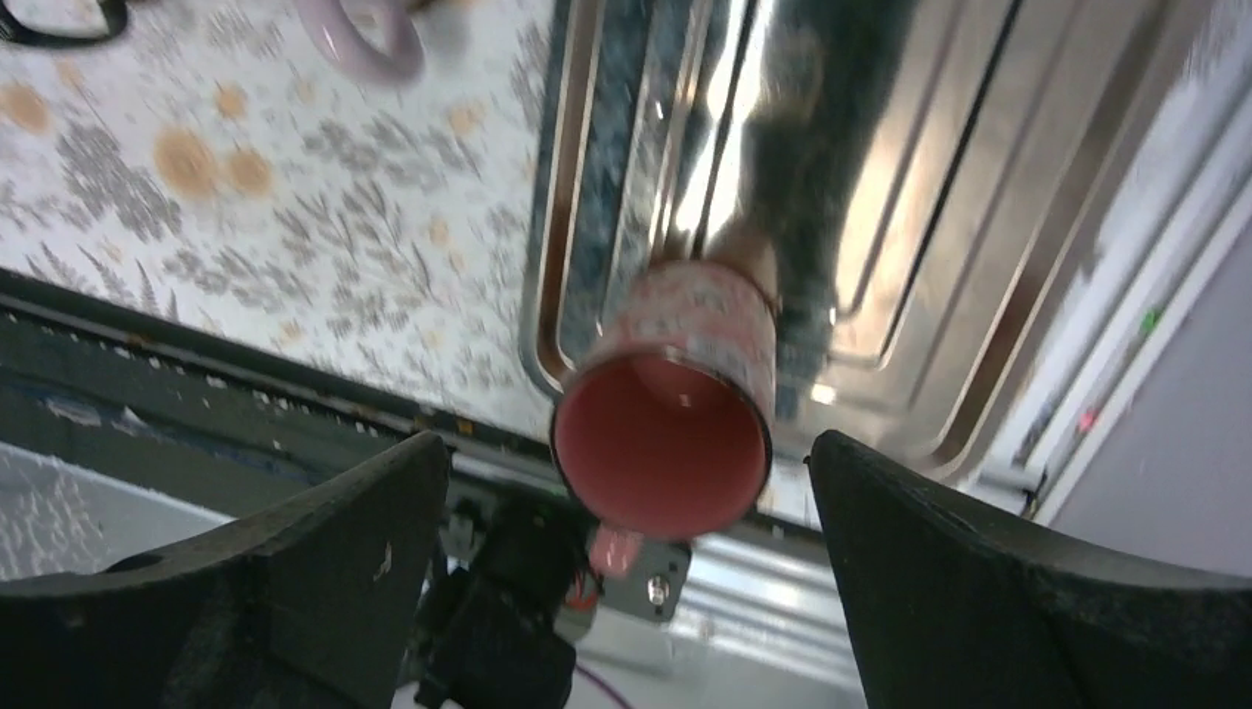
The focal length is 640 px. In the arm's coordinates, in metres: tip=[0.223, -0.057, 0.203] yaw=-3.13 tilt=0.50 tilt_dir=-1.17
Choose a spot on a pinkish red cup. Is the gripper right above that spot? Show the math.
Pinkish red cup: at (694, 355)
Where the gripper would land: (711, 242)
Offset right in the image ≈ 0.006 m (as if seen from straight overhead; perspective puts the point's pixel left of the landing spot)
Offset up in the image ≈ -0.012 m
Image right, in the arm's axes = (cos(yaw), sin(yaw)) = (cos(-3.13), sin(-3.13)) = (-1.000, -0.012)
Image up, in the arm's axes = (-sin(yaw), cos(yaw)) = (0.012, -1.000)
Move = offset right · image right + offset up · image up = 0.006 · (-1.000, -0.012) + (-0.012) · (0.012, -1.000) = (-0.006, 0.012) m
Target = tip + move = (0.223, -0.057) + (-0.006, 0.012) = (0.217, -0.045) m
Length of the move = √((-0.006)² + 0.012²) = 0.013 m
Lined up (within 0.02 m)? 0.013 < 0.02, so yes
